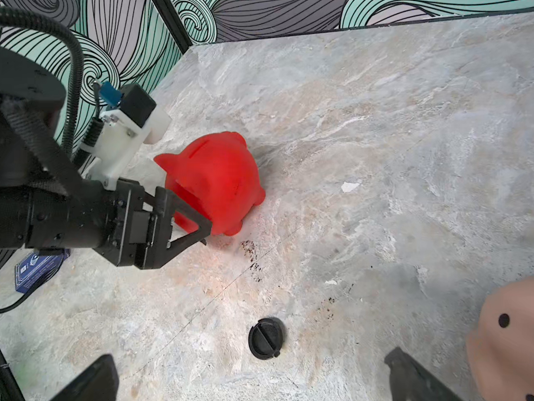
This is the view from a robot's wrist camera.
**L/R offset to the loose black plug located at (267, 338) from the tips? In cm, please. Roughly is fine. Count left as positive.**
-2

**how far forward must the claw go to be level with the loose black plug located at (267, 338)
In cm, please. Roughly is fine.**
13

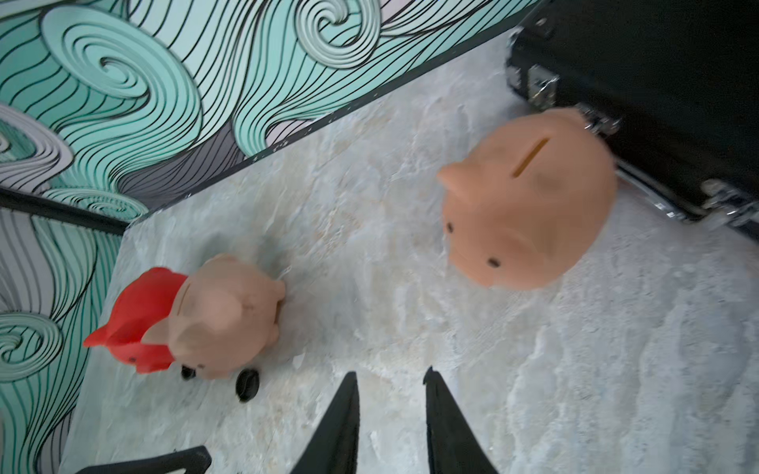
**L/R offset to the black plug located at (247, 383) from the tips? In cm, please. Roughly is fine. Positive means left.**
17

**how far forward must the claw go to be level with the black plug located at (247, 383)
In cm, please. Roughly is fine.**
15

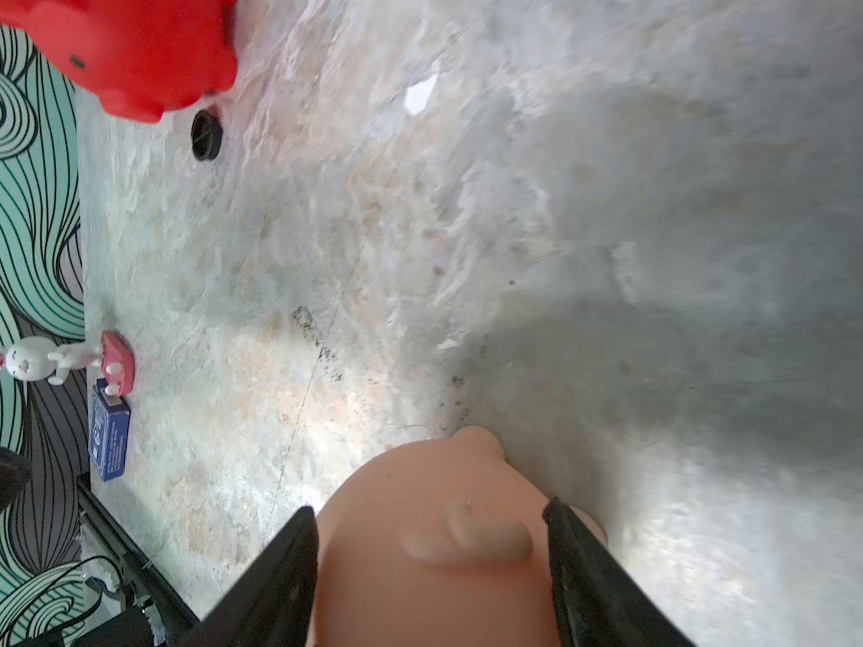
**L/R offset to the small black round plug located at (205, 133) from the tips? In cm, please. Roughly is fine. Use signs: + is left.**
17

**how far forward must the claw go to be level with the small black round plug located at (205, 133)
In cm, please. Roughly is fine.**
24

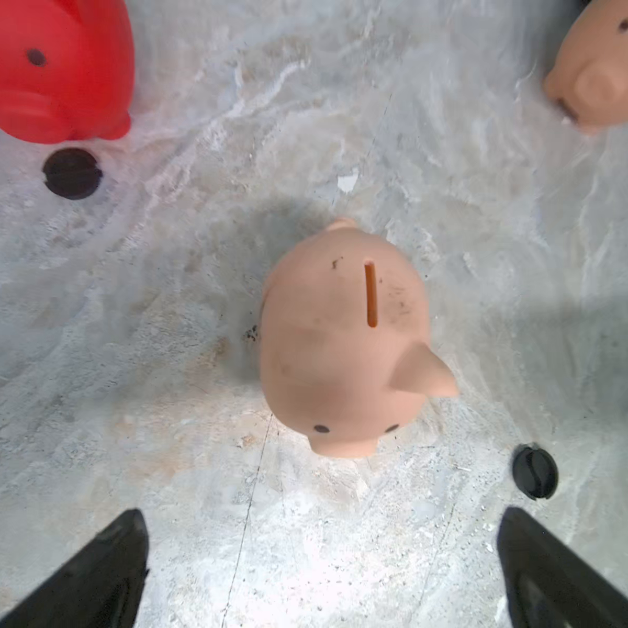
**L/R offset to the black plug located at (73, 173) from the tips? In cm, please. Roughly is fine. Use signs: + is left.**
18

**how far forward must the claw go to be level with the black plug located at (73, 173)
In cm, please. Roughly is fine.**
20

